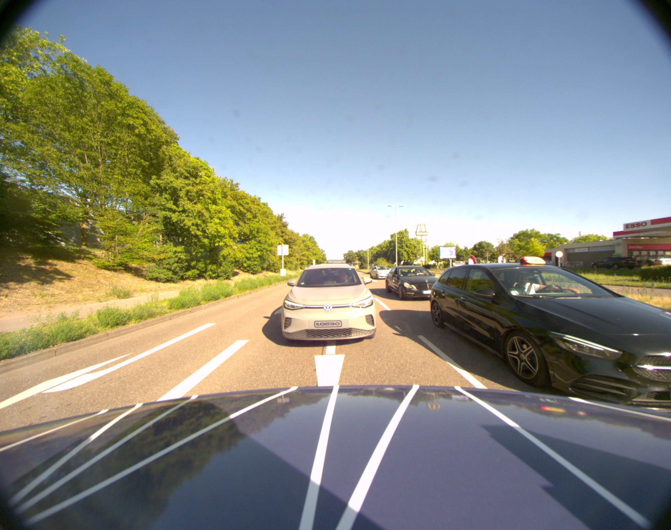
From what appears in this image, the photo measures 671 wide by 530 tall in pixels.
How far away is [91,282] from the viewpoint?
1127 centimetres

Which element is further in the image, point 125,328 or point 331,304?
point 125,328

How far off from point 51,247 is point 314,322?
14.7 metres

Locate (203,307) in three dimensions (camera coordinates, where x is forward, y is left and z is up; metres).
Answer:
(9.62, 5.44, -1.62)

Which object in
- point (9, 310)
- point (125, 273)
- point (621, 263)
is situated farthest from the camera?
point (621, 263)

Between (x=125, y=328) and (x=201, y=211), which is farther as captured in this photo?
(x=201, y=211)

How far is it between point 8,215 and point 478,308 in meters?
16.5

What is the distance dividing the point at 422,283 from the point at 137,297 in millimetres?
13402

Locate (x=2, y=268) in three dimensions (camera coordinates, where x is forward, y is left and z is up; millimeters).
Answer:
(9334, 13234, -28)

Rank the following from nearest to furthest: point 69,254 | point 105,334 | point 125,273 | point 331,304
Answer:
1. point 331,304
2. point 105,334
3. point 69,254
4. point 125,273

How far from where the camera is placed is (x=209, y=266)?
18.4 metres

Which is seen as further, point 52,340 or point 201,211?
point 201,211

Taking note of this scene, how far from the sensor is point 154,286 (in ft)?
44.4

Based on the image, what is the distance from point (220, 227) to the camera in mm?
16933

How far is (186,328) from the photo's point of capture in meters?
7.06

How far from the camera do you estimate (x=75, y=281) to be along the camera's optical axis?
1074 centimetres

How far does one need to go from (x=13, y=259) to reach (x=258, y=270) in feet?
68.3

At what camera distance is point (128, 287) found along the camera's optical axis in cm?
1209

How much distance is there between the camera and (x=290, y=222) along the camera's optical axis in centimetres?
4708

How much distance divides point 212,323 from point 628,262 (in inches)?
1785

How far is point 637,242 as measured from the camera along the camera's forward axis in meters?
34.2

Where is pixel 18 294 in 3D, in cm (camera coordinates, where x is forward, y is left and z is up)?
(840, 1133, -97)

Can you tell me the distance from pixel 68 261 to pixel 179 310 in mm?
9465
